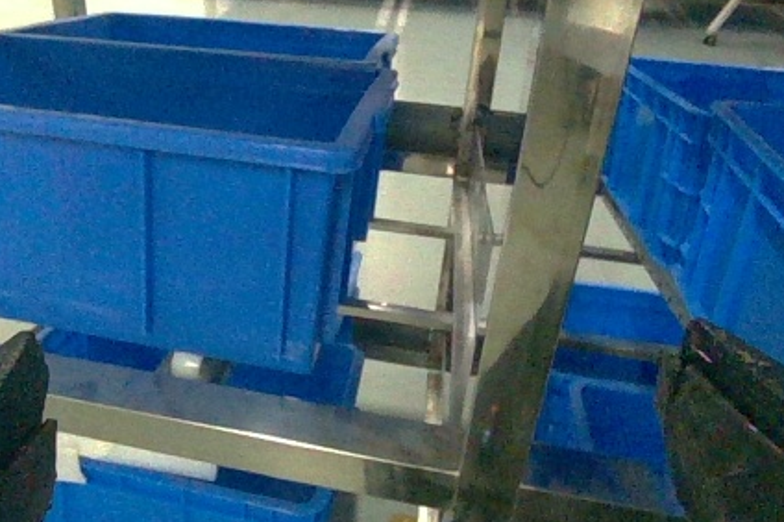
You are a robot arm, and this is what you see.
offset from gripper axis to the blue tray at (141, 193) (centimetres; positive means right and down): (-10.8, 18.7)
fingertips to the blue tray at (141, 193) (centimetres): 41.7
